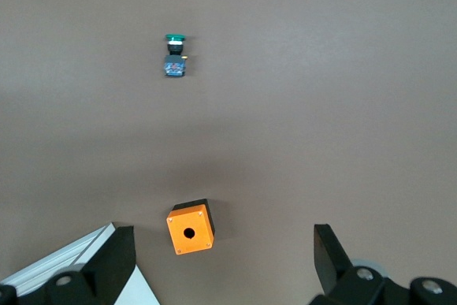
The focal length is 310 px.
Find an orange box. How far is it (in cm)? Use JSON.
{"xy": [189, 220], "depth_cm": 58.5}
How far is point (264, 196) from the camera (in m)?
0.635
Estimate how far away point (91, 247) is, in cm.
55.8
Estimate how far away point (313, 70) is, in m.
0.597
